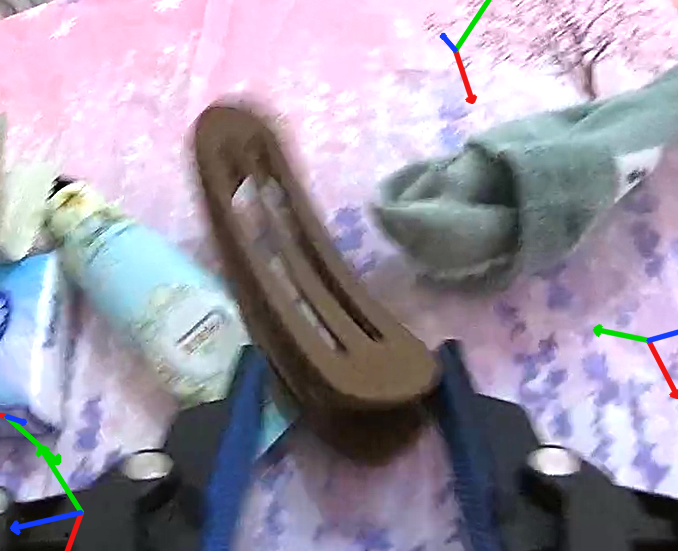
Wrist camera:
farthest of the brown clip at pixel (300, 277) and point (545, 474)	the brown clip at pixel (300, 277)
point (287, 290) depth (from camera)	132 millimetres
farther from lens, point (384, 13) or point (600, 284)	point (384, 13)
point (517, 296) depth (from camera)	140 millimetres
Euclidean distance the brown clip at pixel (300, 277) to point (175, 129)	105 millimetres
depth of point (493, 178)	133 millimetres
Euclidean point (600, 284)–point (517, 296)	24 millimetres
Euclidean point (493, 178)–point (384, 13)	128 millimetres
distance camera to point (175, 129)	203 millimetres
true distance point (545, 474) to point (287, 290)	76 millimetres
